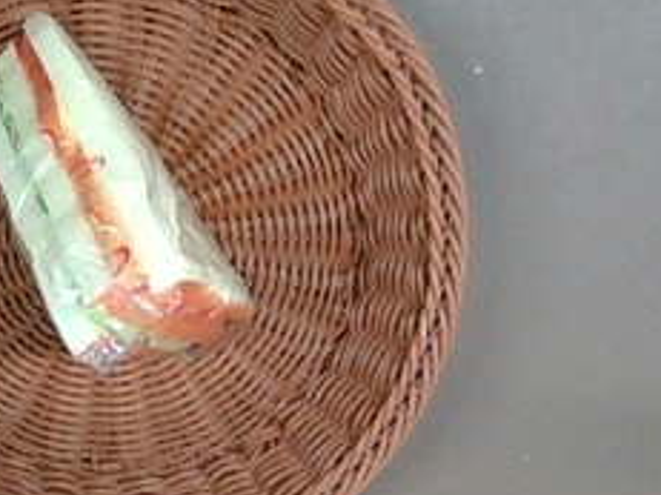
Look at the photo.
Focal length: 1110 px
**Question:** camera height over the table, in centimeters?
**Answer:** Roughly 50.6 centimeters

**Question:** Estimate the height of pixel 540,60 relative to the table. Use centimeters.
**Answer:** Roughly 0.0 centimeters

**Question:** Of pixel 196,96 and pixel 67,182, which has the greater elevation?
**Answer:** Pixel 67,182

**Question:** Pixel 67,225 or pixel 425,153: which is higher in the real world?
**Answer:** Pixel 67,225

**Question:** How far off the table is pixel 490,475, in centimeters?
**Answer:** Roughly 0.0 centimeters

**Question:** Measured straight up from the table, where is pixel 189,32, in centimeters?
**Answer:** Roughly 1.5 centimeters

